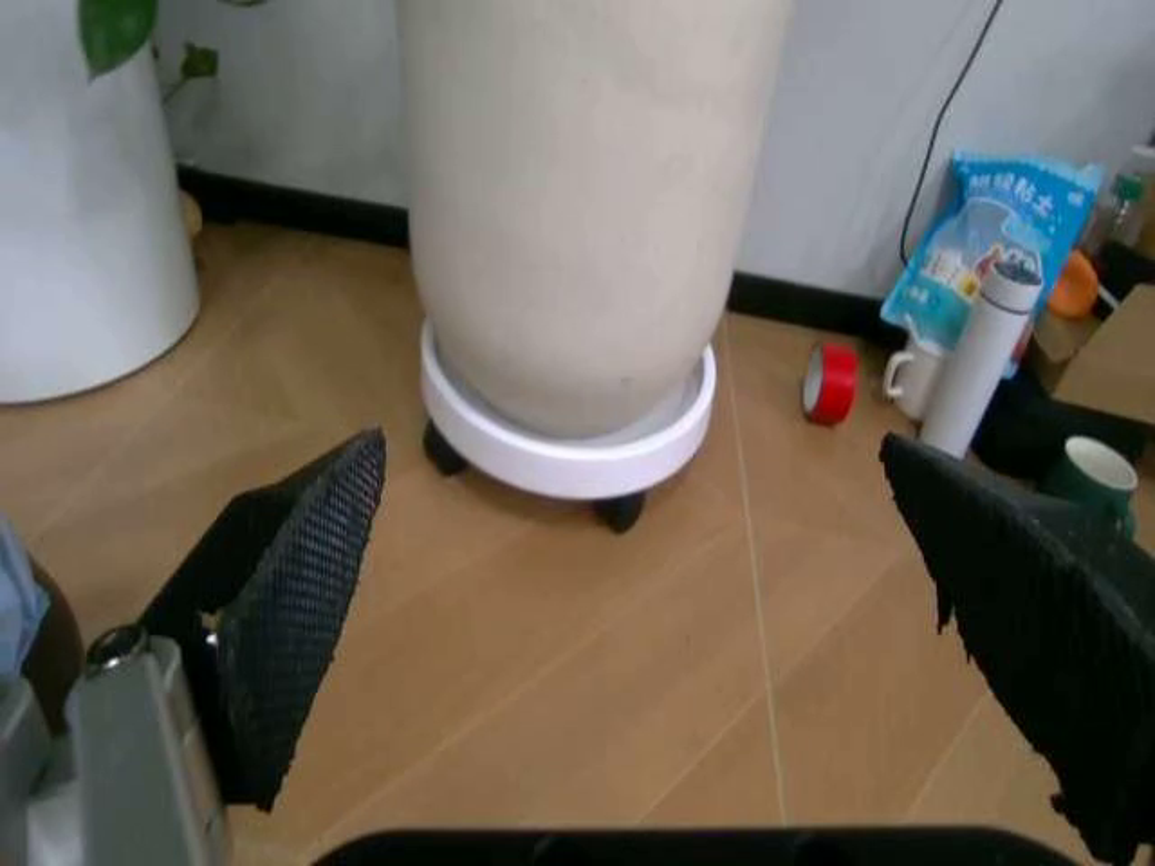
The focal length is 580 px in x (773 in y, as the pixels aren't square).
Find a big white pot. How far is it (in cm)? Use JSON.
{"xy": [567, 201], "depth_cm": 50.3}
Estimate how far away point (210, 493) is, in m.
0.698
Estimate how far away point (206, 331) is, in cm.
90.3
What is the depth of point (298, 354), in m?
0.888
